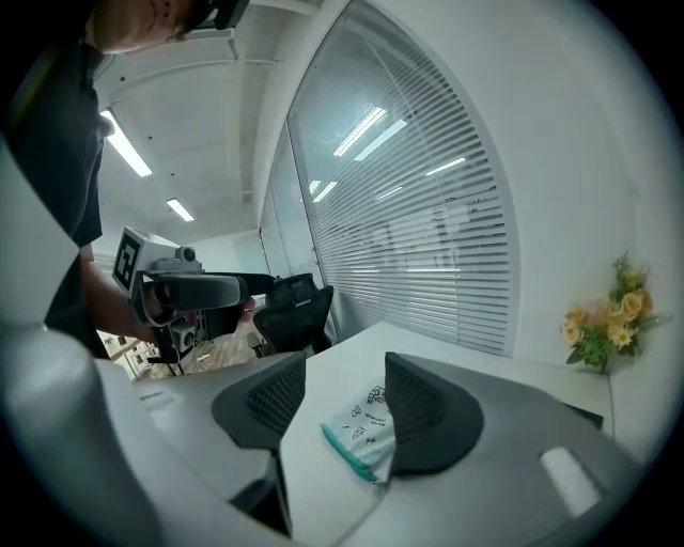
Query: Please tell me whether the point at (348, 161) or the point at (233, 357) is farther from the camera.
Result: the point at (233, 357)
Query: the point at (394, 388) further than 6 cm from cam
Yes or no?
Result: yes
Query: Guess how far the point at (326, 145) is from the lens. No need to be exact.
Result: approx. 79 cm
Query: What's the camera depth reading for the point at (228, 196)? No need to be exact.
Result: approx. 402 cm
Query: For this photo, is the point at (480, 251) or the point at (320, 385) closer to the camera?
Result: the point at (480, 251)
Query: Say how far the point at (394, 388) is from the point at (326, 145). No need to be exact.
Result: approx. 107 cm
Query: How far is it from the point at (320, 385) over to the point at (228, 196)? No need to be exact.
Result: approx. 553 cm
